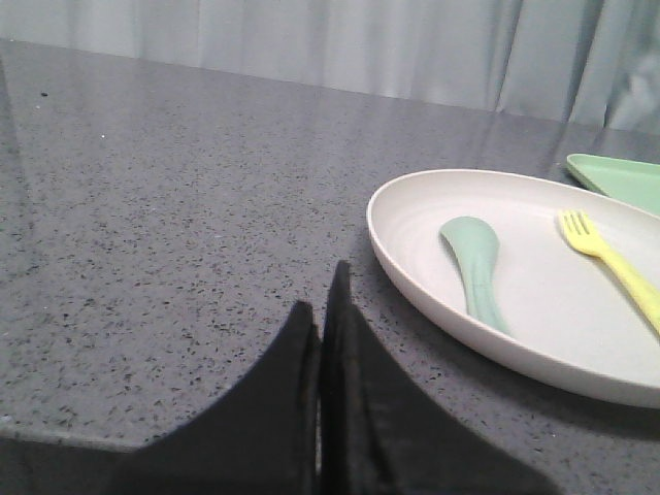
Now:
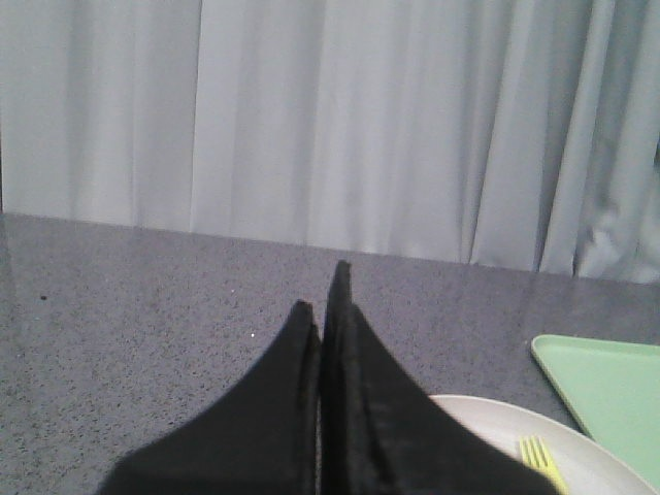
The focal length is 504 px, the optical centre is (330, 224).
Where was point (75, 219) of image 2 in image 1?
[75, 50]
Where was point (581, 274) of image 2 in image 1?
[613, 126]
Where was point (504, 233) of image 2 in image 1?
[536, 76]
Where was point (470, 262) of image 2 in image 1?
[497, 109]
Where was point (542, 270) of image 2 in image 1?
[573, 120]
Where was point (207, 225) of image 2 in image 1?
[216, 61]
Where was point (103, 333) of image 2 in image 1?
[110, 123]
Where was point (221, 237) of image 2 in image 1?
[231, 75]
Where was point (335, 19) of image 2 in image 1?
out of view
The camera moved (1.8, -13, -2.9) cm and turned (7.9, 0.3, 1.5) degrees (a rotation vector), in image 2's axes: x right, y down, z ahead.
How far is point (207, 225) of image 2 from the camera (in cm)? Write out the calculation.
Match in image 1: (216, 61)
Lens distortion: small
With the camera's turn undone = (216, 61) rotated by (-7.9, -0.3, -1.5) degrees = (214, 138)
Parallax in y = 138 - 225 = -87 px
Pixels from centre = 138 - 224 = -86 px
Depth = (focal length * move down - pixels from centre * move ahead) / parallax = (504 * (-13) - (-86) * (-2.9)) / (-87) = (-6552 - 249.4) / (-87) = -6801.4 / (-87) = 78.2 cm
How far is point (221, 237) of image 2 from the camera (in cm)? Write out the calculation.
Match in image 1: (231, 75)
Lens distortion: small
With the camera's turn undone = (231, 75) rotated by (-7.9, -0.3, -1.5) degrees = (228, 150)
Parallax in y = 150 - 237 = -87 px
Pixels from centre = 150 - 224 = -74 px
Depth = (focal length * move down - pixels from centre * move ahead) / parallax = (504 * (-13) - (-74) * (-2.9)) / (-87) = (-6552 - 214.6) / (-87) = -6766.6 / (-87) = 77.8 cm
